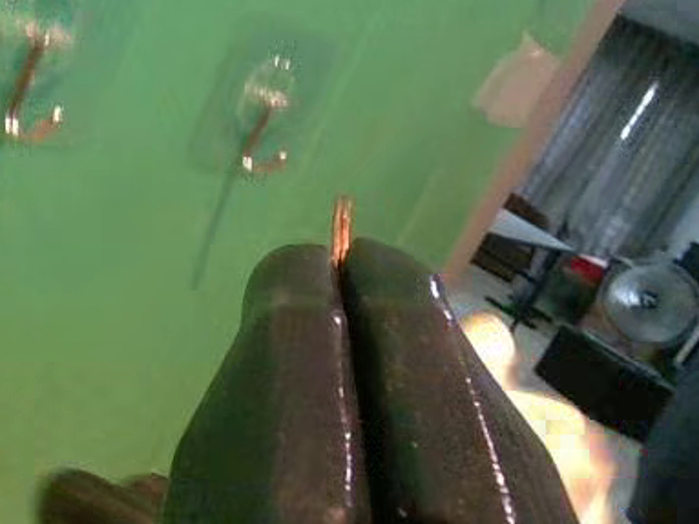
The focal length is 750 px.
Operator: quick q: point (177, 464) under 160 mm from the cam? Return a boolean.
Robot: true
Operator: Tell me how far into the scene point (345, 316) sits, measured from the camera.
Robot: roughly 79 mm
Operator: Checking: how far is point (203, 419) from point (203, 123)?
Robot: roughly 210 mm
